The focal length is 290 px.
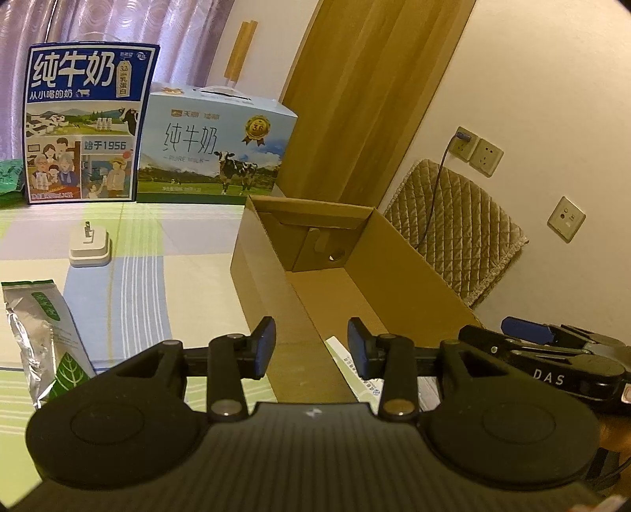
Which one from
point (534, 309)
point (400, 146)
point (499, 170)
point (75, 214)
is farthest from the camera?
point (400, 146)

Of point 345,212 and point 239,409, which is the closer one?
point 239,409

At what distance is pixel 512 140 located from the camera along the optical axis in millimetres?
638

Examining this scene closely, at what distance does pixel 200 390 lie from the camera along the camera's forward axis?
0.881ft

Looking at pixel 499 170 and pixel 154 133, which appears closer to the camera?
pixel 154 133

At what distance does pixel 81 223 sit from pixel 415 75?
0.910m

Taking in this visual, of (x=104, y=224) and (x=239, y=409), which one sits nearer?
(x=239, y=409)

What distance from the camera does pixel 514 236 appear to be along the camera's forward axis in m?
0.616

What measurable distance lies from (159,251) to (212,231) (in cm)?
10.8

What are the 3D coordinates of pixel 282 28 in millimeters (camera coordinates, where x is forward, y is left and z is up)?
(600, 81, 579)

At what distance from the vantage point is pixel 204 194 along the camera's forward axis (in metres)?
0.522

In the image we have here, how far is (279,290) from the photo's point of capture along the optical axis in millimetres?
269

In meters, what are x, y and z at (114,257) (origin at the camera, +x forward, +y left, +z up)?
(0.351, 0.283, -0.007)

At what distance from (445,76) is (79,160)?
3.307 feet

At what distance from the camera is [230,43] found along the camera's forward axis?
88.6cm

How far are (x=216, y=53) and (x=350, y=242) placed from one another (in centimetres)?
112.2

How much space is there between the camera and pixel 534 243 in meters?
0.622

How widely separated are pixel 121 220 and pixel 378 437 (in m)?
0.497

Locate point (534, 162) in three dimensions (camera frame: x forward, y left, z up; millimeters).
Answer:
(596, -590, 239)

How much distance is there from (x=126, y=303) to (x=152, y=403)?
0.319 meters

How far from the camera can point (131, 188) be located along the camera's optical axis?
44.1 cm

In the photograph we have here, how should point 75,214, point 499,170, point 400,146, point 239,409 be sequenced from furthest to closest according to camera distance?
point 400,146 → point 499,170 → point 75,214 → point 239,409

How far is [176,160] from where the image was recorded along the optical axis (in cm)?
45.0
